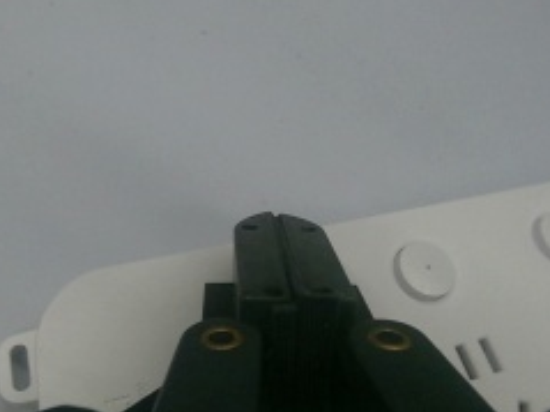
What's the camera's distance to the point at (350, 192)? [mm] 170
What's the depth to the point at (222, 240)? [mm] 149
Is there a power strip in this image? yes
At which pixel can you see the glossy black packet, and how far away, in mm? not in this picture
